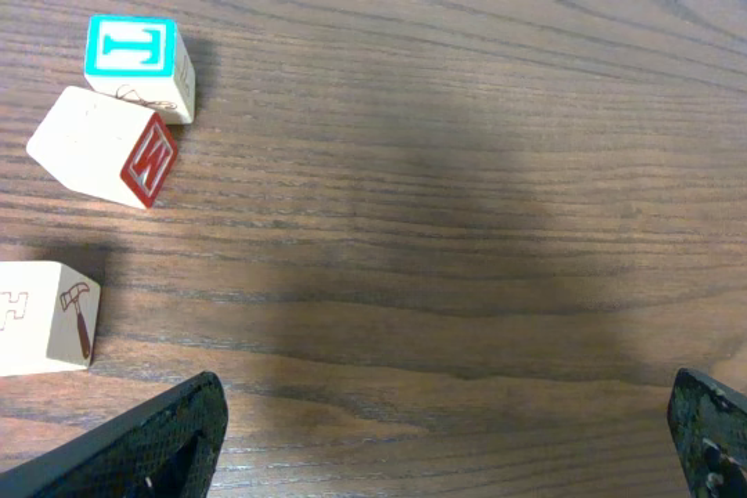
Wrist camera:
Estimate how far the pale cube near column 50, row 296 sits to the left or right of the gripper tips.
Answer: left 12.0 centimeters
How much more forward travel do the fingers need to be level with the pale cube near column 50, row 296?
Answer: about 4.6 centimeters
